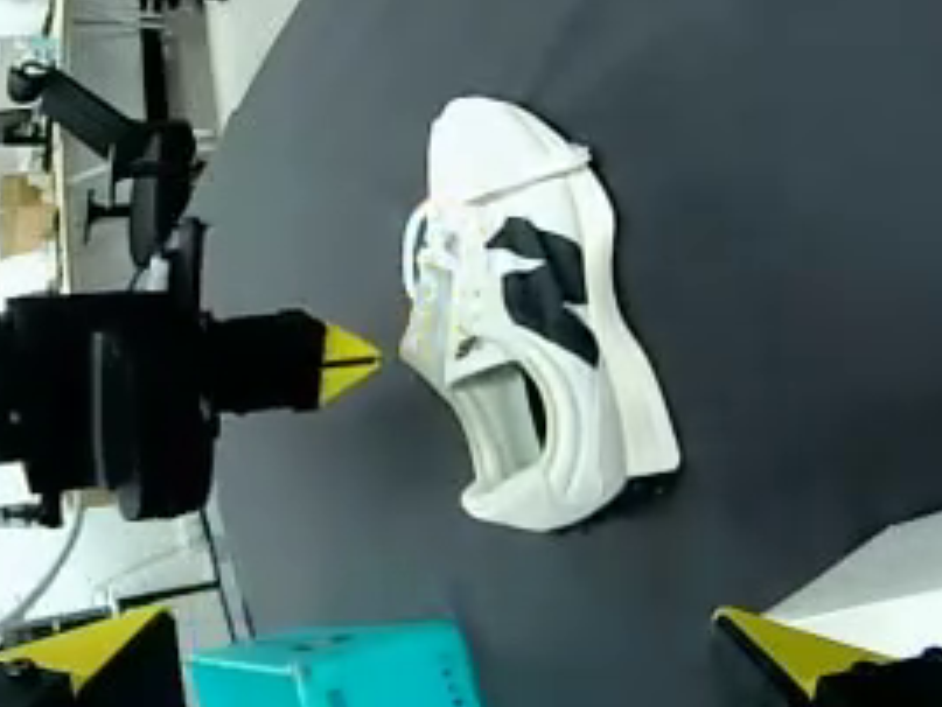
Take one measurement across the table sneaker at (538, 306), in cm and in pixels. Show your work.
Real size: about 13.2 cm
Opposite edges: (400, 345), (613, 286)
Apparent size = sqrt((613 - 400)^2 + (345 - 286)^2) = 221 px
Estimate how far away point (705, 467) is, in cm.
40.0
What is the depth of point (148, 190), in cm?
252.3
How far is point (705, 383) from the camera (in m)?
0.40
